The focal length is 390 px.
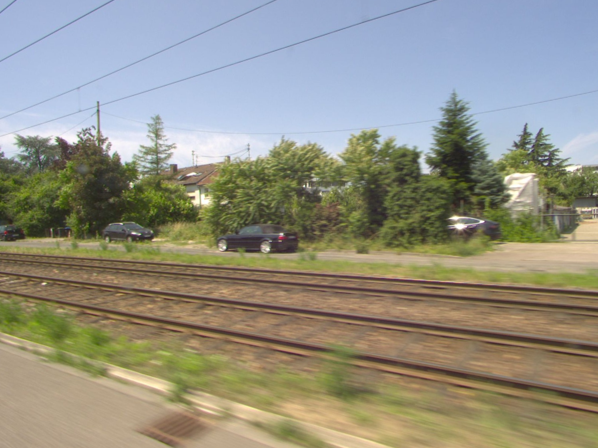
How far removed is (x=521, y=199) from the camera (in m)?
25.6

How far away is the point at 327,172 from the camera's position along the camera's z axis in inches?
815

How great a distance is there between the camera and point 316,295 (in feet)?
25.9

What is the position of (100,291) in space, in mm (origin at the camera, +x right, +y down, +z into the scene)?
(-4651, 1538, 9572)

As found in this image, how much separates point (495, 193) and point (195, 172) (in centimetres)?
5094

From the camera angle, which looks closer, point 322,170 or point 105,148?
point 322,170

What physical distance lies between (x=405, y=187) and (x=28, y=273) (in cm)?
1458

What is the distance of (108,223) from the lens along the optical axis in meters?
34.9

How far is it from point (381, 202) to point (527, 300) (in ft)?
38.9

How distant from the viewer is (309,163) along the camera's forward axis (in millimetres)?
21620

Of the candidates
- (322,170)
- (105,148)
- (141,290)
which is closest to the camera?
(141,290)

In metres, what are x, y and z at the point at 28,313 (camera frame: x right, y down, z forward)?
(-4.68, 1.49, 7.14)

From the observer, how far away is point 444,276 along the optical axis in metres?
9.42

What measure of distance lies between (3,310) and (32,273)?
6.48 m

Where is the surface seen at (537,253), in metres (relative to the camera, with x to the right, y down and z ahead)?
(9.76, 1.16, 15.39)

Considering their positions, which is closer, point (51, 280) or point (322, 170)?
point (51, 280)

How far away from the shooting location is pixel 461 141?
78.9 ft

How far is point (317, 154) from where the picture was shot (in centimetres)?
2234

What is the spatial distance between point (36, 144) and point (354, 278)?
284 ft

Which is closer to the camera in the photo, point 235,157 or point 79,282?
point 79,282

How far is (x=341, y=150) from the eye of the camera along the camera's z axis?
63.6 feet

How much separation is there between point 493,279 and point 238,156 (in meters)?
17.5

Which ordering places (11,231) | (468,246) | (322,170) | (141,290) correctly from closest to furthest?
(141,290), (468,246), (322,170), (11,231)
